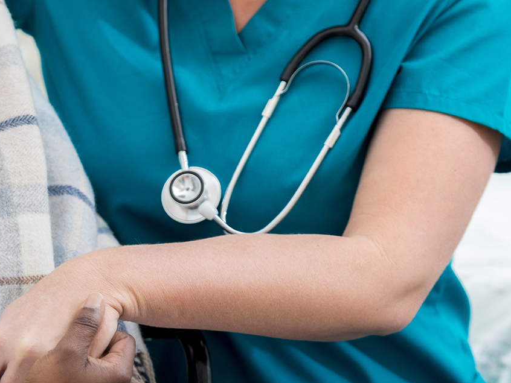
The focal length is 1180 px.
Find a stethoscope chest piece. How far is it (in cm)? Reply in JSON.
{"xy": [191, 194], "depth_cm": 90.2}
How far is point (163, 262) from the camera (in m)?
0.818
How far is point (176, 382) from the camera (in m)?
1.019
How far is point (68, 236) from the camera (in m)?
0.876
